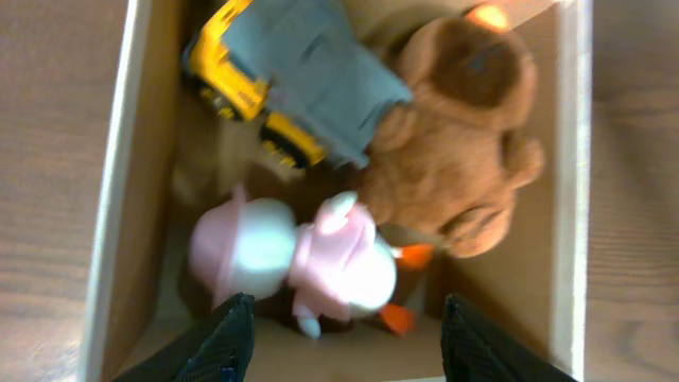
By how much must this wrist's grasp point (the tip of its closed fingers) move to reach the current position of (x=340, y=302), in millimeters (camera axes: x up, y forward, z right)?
(-19, 67, -1)

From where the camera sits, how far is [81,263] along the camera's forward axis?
177 mm

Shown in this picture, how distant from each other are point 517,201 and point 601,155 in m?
0.190

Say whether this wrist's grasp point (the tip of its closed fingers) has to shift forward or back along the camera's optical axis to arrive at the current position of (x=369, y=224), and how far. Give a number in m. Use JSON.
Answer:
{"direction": "forward", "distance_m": 0.069}

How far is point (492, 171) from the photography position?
15.8 centimetres

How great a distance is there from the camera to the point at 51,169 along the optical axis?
17.5 cm

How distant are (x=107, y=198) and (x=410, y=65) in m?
0.137

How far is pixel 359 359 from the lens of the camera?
155 mm

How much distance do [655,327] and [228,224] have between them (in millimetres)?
396

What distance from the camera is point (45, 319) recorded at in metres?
0.171

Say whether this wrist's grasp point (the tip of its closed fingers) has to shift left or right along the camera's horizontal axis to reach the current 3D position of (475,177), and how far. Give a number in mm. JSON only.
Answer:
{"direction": "right", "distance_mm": 62}

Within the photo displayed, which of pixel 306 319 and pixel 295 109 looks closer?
pixel 295 109

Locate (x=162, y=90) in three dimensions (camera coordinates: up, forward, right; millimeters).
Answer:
(41, 140, -74)

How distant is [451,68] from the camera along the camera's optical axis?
0.526ft

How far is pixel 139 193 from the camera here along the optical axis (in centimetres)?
12.1

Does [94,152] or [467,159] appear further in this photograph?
[94,152]

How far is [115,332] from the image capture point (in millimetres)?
111

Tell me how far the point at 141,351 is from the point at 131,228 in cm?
6.1

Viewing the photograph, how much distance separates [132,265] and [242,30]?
0.323 ft

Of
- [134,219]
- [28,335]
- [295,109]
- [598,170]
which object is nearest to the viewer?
[134,219]

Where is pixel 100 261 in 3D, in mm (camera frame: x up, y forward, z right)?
(-19, 94, -67)

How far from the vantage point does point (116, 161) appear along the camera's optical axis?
9.6 centimetres

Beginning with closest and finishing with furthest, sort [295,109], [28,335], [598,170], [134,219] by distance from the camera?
[134,219], [295,109], [28,335], [598,170]

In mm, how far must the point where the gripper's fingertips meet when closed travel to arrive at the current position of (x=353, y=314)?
82

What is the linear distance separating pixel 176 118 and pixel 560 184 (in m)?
0.195

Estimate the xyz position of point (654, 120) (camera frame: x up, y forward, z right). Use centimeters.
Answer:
(7.0, 33.4, 30.4)
